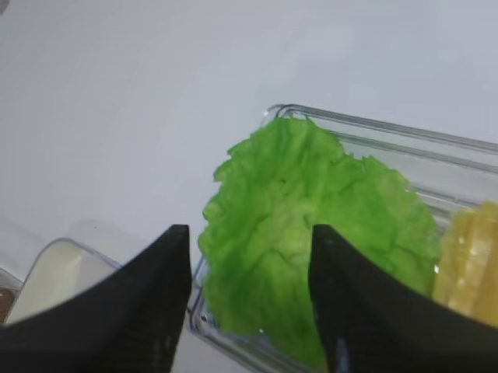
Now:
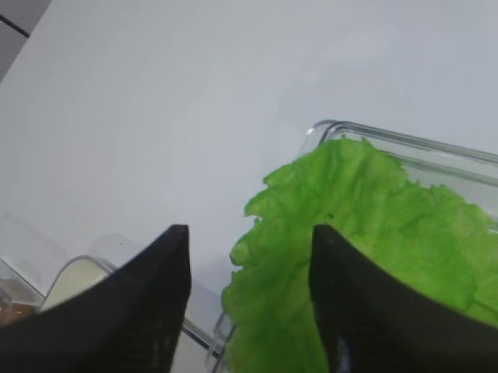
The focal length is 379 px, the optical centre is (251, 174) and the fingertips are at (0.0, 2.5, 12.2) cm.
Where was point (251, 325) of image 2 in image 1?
[222, 265]
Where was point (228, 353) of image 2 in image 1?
[205, 289]
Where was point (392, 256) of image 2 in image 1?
[333, 213]
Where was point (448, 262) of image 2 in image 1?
[376, 216]
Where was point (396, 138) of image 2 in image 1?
[334, 117]
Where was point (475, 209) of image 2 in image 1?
[395, 173]
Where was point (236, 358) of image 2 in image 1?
[211, 291]
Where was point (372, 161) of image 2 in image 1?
[315, 136]
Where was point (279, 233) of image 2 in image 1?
[242, 191]
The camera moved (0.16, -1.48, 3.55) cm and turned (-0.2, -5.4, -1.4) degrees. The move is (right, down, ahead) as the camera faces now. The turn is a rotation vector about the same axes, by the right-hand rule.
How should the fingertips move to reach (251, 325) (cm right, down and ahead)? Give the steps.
Same point in image 1: (222, 265)
Lens distortion: small
With the camera's turn undone = (222, 265) rotated by (0.2, 5.4, 1.4) degrees = (256, 263)
Parallax in y = 263 - 325 = -62 px
Pixels from centre = 263 - 174 = 89 px
Depth = (focal length · move down - pixels from centre · move ahead) / parallax = (379 · (-1.48) - 89 · 3.55) / (-62) = (-560.92 - 315.95) / (-62) = -876.87 / (-62) = 14.1 cm
Right of the camera = (x - centre x) · depth / focal length = (251 - 251) · 14.1 / 379 = 0.0 cm
Down from the camera = (y - centre y) · depth / focal length = (325 - 174) · 14.1 / 379 = 5.6 cm
Offset = (right, down, depth) - fingertips = (0.0, 5.6, 14.1) - (0.0, 2.5, 12.2) = (0.0, 3.1, 1.9) cm
Would closing now pinch that exact spot? no
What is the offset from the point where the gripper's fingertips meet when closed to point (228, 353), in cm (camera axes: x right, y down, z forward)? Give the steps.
Same point in image 1: (205, 289)
Lens distortion: small
With the camera's turn undone = (205, 289) rotated by (0.2, 5.4, 1.4) degrees = (238, 286)
Parallax in y = 286 - 353 = -67 px
Pixels from centre = 286 - 174 = 112 px
Depth = (focal length · move down - pixels from centre · move ahead) / parallax = (379 · (-1.48) - 112 · 3.55) / (-67) = (-560.92 - 397.6) / (-67) = -958.52 / (-67) = 14.3 cm
Right of the camera = (x - centre x) · depth / focal length = (228 - 251) · 14.3 / 379 = -0.9 cm
Down from the camera = (y - centre y) · depth / focal length = (353 - 174) · 14.3 / 379 = 6.8 cm
Offset = (right, down, depth) - fingertips = (-0.9, 6.8, 14.3) - (0.0, 2.5, 12.2) = (-0.9, 4.3, 2.1) cm
Would closing now pinch that exact spot? no
